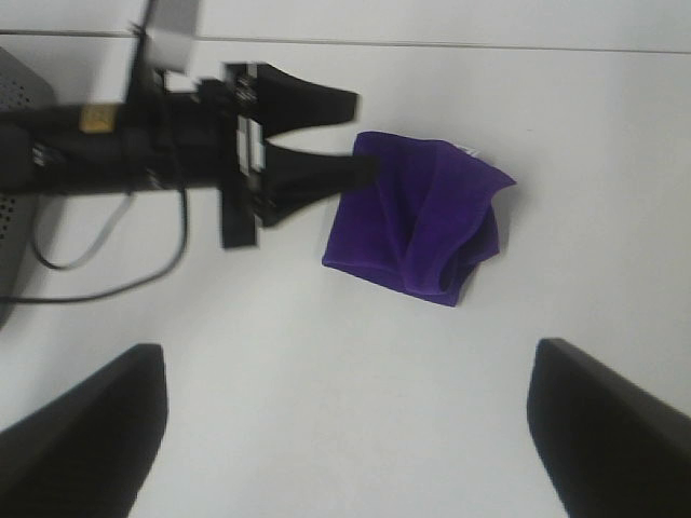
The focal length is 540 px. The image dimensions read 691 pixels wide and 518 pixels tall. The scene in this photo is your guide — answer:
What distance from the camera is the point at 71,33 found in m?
0.718

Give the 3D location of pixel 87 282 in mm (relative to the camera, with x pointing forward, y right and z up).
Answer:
(595, -281, -46)

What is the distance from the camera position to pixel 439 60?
1.845ft

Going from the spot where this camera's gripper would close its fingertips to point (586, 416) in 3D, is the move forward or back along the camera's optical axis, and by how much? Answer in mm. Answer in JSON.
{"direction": "back", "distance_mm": 24}

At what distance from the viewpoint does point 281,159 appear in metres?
0.349

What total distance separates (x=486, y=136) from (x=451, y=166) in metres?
0.067

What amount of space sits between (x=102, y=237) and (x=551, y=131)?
1.581ft

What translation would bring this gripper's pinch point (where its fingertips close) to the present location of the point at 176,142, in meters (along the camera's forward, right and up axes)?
(0.218, -0.106, 0.092)

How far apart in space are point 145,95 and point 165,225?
0.278 m

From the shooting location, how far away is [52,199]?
25.29 inches

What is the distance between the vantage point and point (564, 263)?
468 mm

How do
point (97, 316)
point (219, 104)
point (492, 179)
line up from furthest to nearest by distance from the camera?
point (97, 316) > point (492, 179) > point (219, 104)

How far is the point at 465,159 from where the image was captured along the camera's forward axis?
0.483m

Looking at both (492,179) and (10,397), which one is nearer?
(492,179)

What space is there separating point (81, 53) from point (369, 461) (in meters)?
0.608

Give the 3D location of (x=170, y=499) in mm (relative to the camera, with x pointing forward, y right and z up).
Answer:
(498, -160, -236)

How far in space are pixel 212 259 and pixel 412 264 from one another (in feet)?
0.694

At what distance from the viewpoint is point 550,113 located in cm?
51.4

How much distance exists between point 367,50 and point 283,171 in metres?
0.298

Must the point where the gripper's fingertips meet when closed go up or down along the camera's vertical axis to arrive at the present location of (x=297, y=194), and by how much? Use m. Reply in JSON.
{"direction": "up", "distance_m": 0.061}

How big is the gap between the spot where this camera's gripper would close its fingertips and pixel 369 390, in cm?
37.1

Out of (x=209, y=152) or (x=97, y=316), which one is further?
(x=97, y=316)

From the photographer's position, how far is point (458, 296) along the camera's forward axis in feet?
1.559

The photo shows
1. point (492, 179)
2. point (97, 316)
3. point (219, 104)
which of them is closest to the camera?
point (219, 104)

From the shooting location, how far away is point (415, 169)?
49.3 cm

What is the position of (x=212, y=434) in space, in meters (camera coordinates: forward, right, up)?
(0.505, -0.124, -0.180)
